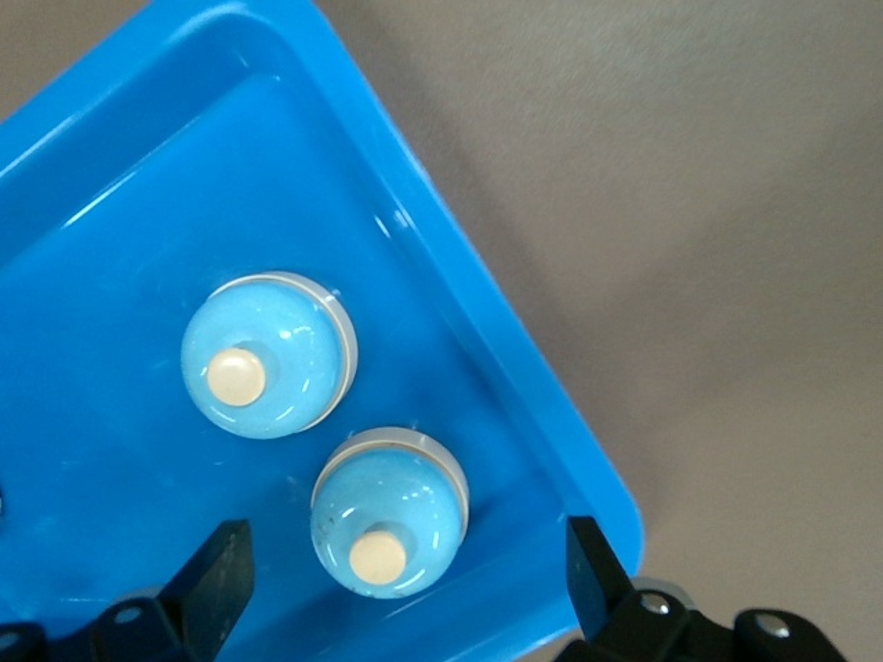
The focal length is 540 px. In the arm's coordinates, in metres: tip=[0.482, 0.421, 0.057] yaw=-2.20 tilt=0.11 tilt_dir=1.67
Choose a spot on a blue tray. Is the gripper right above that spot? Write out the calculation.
Blue tray: pixel (218, 145)
Where the gripper would land: (421, 478)
Offset right in the image ~ -0.078 m
Offset up in the image ~ 0.123 m
Image right, in the arm's axes = (cos(yaw), sin(yaw)) = (cos(-2.20), sin(-2.20)) = (-0.589, -0.808)
Image up, in the arm's axes = (-sin(yaw), cos(yaw)) = (0.808, -0.589)
Move = offset right * image right + offset up * image up = -0.078 * (-0.589, -0.808) + 0.123 * (0.808, -0.589) = (0.145, -0.009) m
Goal = tip + move = (0.482, 0.421) + (0.145, -0.009) = (0.627, 0.412) m
Length of the move = sqrt(0.145**2 + (-0.009)**2) = 0.145 m
Lined up (within 0.02 m)? 0.145 >= 0.02, so no
